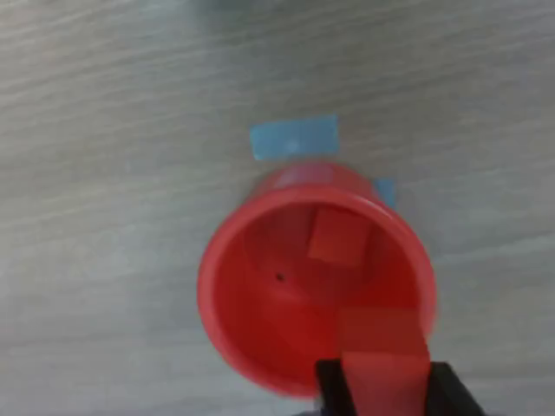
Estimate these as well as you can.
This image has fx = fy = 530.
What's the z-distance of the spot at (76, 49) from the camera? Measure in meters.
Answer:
0.259 m
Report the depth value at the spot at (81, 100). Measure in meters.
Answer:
0.267 m
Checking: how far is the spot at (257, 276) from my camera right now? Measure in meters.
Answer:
0.277 m
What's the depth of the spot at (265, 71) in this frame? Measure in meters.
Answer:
0.256 m
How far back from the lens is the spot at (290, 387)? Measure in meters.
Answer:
0.225 m
